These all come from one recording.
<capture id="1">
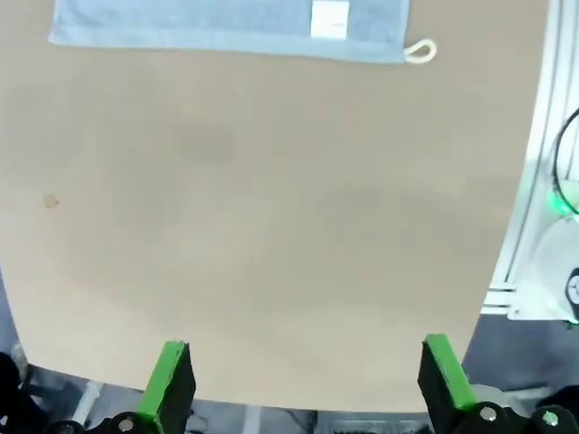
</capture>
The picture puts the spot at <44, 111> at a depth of 365 millimeters.
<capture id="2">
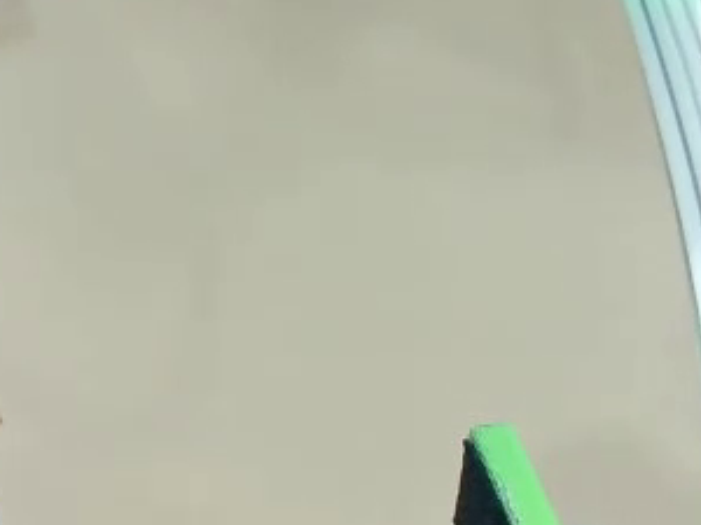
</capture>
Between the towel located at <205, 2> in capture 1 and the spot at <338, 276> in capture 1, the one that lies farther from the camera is the spot at <338, 276> in capture 1.
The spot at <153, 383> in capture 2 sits 548 millimeters from the camera.
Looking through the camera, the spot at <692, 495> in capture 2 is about 538 millimeters away.
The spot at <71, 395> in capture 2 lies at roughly 539 millimeters from the camera.
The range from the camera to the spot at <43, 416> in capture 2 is 530 millimeters.
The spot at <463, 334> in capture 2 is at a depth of 582 millimeters.
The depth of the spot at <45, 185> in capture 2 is 611 millimeters.
